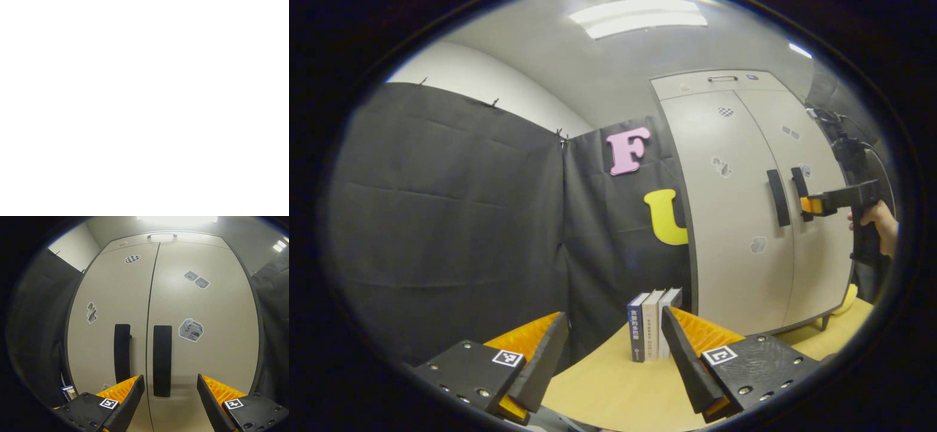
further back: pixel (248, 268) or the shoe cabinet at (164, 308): Pixel (248, 268).
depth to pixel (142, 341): 21.4 cm.
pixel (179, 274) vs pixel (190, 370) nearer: Pixel (190, 370).
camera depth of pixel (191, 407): 15.5 cm.
